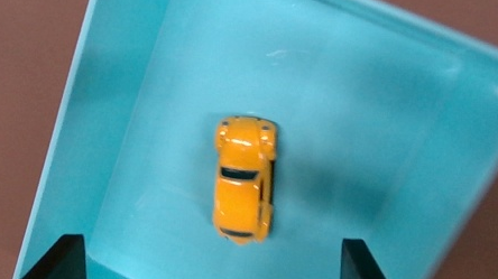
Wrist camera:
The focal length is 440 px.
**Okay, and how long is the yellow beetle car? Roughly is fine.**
About 10 cm

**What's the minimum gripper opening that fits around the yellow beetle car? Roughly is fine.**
About 4 cm

